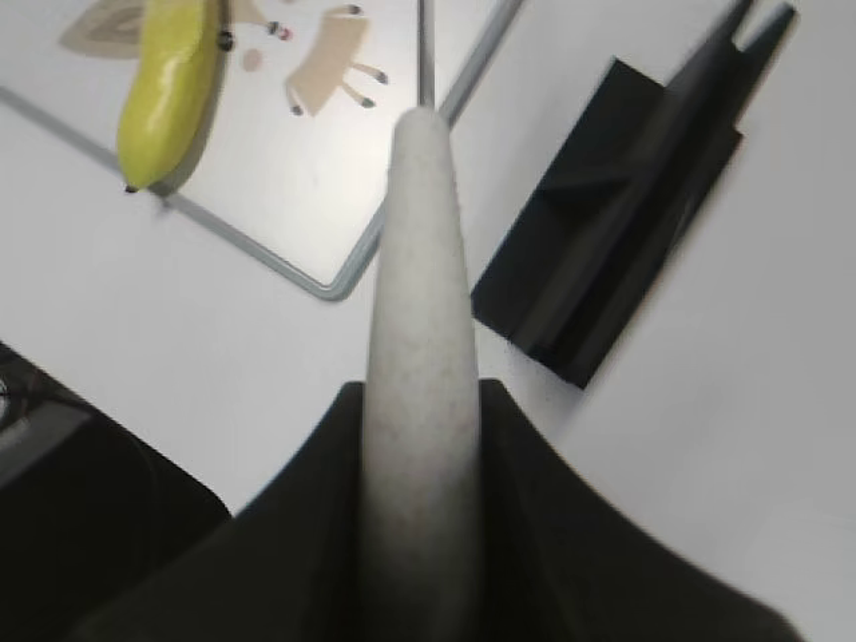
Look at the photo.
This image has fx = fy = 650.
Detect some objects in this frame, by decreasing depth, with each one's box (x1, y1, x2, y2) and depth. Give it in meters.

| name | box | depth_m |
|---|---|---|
| white tray | [0, 0, 518, 300] | 0.356 |
| yellow toy banana | [118, 0, 233, 193] | 0.332 |
| black metal bookend | [472, 0, 796, 387] | 0.243 |

